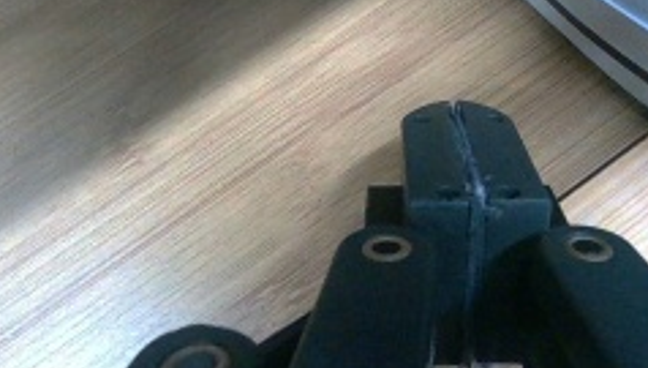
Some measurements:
which nearer the surface at 23,66 or the surface at 6,358 - The surface at 6,358
camera range to the shelf board at 159,83 - 14.9 centimetres
distance from camera to the surface at 627,192 - 10.2 centimetres
the surface at 303,208 distance from viewpoint - 12.3 centimetres
point-to-point distance the shelf board at 159,83–the surface at 458,69 - 7.4 centimetres
camera range to the surface at 613,203 - 10.2 centimetres
depth at the surface at 643,216 - 10.0 centimetres
the surface at 458,69 camera depth - 12.2 centimetres
